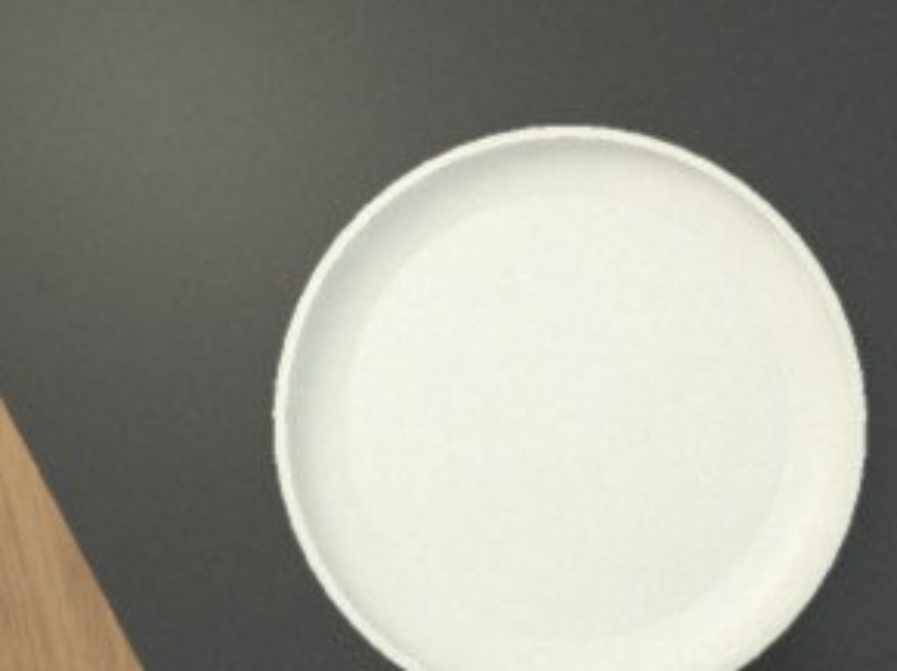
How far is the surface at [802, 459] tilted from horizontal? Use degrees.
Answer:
21 deg
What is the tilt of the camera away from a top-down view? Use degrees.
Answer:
8 deg
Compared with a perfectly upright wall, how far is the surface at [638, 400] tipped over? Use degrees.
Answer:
90 deg
